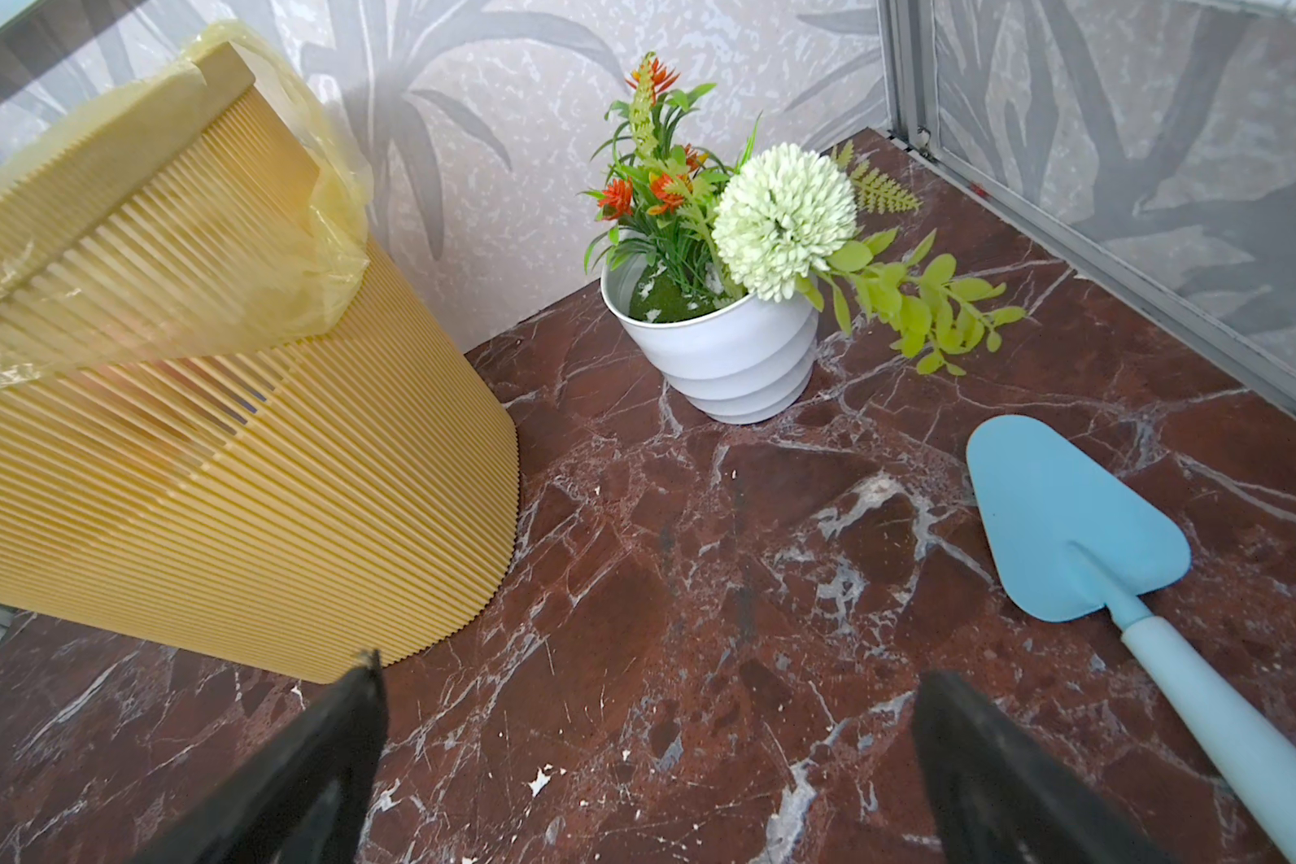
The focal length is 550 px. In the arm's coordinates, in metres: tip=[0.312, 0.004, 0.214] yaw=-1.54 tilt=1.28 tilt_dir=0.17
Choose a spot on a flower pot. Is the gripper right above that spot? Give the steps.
Flower pot: pixel (735, 357)
Where the gripper would land: (845, 851)
Gap right in the image: about 0.006 m, after correcting for the viewing angle (in raw pixels, the point is left of the landing spot)
Gap up in the image: about 0.197 m
Image right, in the arm's axes = (cos(yaw), sin(yaw)) = (cos(-1.54), sin(-1.54)) = (0.031, -1.000)
Image up, in the arm's axes = (-sin(yaw), cos(yaw)) = (1.000, 0.031)
Move = gap right * image right + gap up * image up = 0.006 * (0.031, -1.000) + 0.197 * (1.000, 0.031) = (0.197, 0.000) m
Target = tip + move = (0.312, 0.004) + (0.197, 0.000) = (0.509, 0.004) m
Length of the move = sqrt(0.197^2 + 0.000^2) = 0.197 m
Lined up (within 0.02 m)? 0.197 >= 0.02, so no
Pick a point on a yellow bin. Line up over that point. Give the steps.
Yellow bin: pixel (198, 445)
Where the gripper would land: (845, 851)
Gap right in the image: about -0.197 m
Gap up in the image: about 0.114 m
Image right, in the arm's axes = (cos(yaw), sin(yaw)) = (cos(-1.54), sin(-1.54)) = (0.031, -1.000)
Image up, in the arm's axes = (-sin(yaw), cos(yaw)) = (1.000, 0.031)
Move = gap right * image right + gap up * image up = -0.197 * (0.031, -1.000) + 0.114 * (1.000, 0.031) = (0.108, 0.201) m
Target = tip + move = (0.312, 0.004) + (0.108, 0.201) = (0.420, 0.205) m
Length of the move = sqrt(0.108^2 + 0.201^2) = 0.228 m
Lined up before the move (within 0.02 m)? 0.228 >= 0.02, so no
